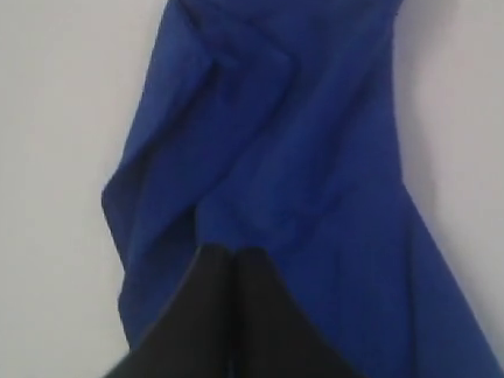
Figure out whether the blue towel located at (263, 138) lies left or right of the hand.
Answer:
I'm going with right.
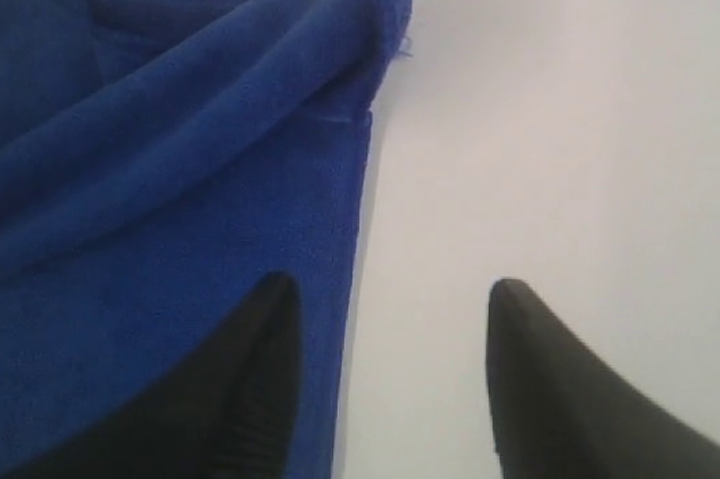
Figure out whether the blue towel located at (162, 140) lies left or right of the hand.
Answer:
I'm going with left.
